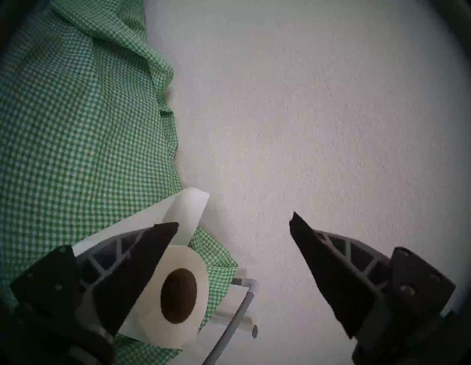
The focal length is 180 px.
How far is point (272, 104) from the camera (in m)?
0.275
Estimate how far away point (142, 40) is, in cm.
24.1
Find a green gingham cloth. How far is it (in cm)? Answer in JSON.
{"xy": [89, 140], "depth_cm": 17.4}
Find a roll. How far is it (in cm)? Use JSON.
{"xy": [166, 317], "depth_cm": 12.7}
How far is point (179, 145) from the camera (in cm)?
37.8
